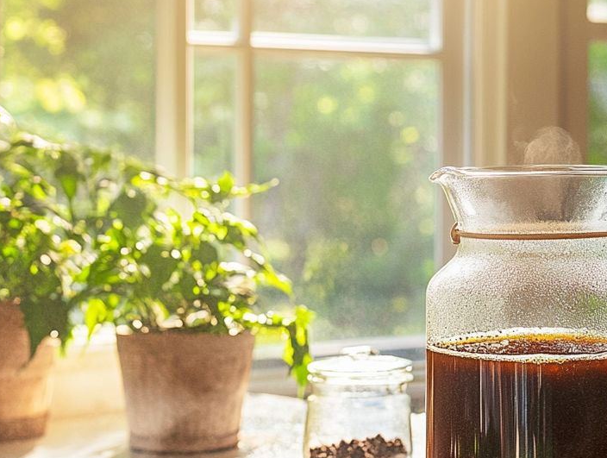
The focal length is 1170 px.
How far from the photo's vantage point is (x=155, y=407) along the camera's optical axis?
4.13 feet

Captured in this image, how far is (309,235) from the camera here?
6.29 ft

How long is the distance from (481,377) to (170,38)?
1028 millimetres

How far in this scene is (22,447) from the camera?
1.31m

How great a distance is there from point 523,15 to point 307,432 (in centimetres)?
108

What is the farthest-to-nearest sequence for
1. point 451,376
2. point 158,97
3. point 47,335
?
point 158,97
point 47,335
point 451,376

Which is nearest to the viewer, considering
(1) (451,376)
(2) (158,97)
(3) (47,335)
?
(1) (451,376)

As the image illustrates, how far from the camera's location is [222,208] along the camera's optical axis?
1.34 metres

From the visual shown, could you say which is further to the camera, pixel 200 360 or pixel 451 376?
pixel 200 360

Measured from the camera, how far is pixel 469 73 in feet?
6.58

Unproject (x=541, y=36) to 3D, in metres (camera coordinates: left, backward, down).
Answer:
(-0.41, -2.00, -0.33)

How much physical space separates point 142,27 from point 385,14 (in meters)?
0.45

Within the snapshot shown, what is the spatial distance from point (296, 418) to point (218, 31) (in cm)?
67

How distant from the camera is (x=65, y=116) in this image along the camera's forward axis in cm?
168

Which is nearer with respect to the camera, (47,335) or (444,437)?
(444,437)

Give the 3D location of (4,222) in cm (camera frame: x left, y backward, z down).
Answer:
(32, -128, -1)

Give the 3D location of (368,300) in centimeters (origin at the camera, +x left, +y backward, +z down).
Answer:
(-11, -196, 12)

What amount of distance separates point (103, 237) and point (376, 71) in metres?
0.71

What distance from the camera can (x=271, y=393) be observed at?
1772 mm

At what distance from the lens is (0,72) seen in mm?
1633

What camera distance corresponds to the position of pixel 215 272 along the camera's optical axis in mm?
1274

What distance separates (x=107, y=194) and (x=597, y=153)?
95 cm

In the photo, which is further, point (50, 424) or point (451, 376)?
point (50, 424)
